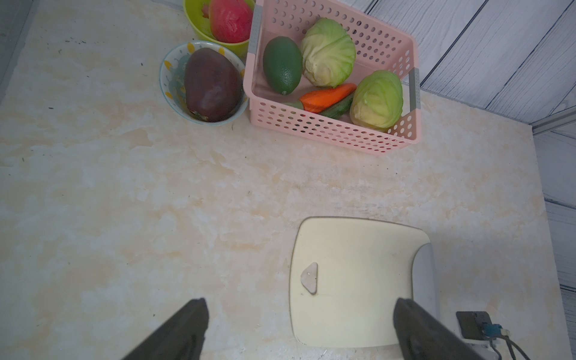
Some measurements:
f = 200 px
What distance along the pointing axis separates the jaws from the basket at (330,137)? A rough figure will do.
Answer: 0.28 m
